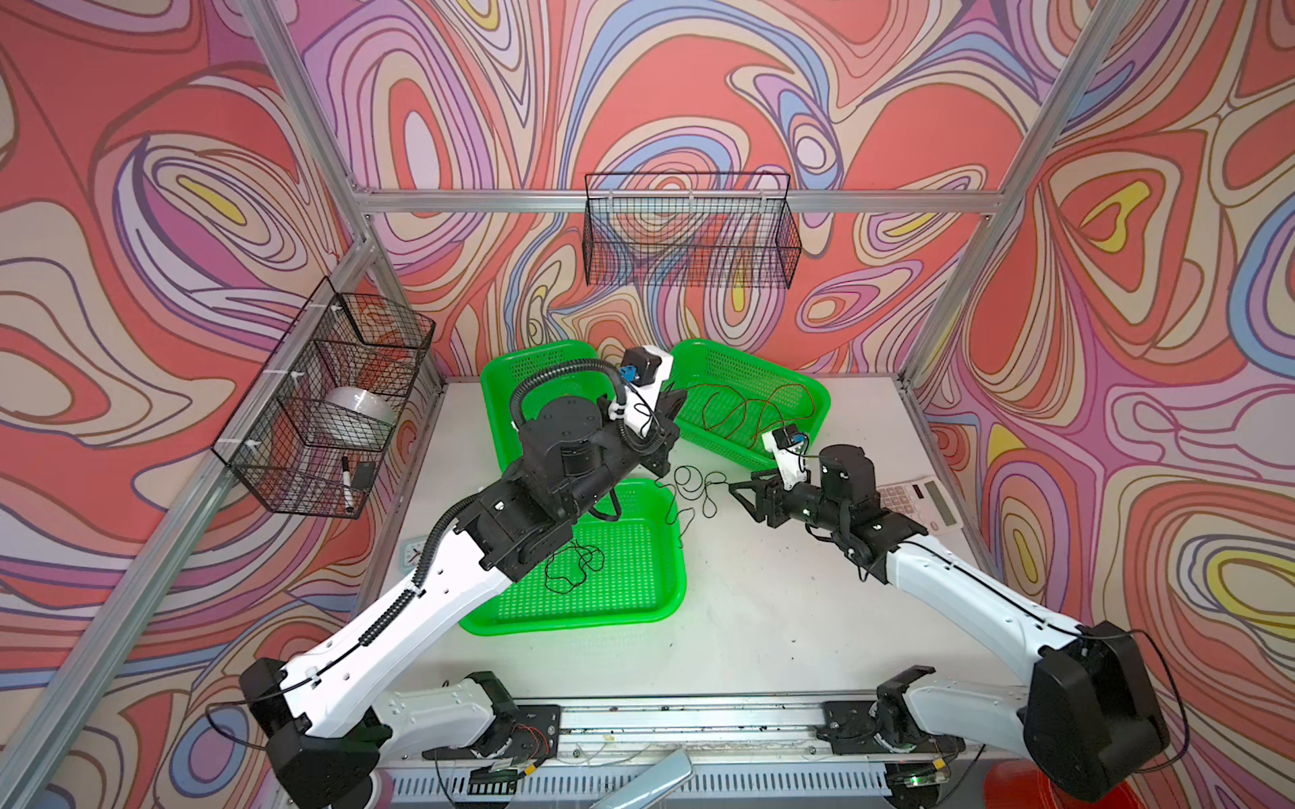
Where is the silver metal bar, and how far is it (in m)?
(657, 781), 0.662 m
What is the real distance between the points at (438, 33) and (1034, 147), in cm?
99.7
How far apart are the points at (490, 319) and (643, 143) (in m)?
0.51
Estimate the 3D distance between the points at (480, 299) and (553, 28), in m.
0.53
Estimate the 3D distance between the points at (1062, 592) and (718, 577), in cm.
55.8
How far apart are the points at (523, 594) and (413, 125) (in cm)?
83.0
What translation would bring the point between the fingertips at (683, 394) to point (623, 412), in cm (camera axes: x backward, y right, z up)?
10.8, -6.7, -2.6
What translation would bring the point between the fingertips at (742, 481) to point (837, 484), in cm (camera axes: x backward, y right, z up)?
17.8, 9.3, 1.5
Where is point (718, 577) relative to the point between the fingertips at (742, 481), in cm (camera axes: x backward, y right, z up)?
-7.7, -2.9, -18.5
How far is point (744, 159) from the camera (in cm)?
90.5
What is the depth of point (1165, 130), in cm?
65.7
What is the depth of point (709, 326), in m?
1.18
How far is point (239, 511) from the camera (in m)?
0.67
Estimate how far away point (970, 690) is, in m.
0.57
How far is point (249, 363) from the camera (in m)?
0.69
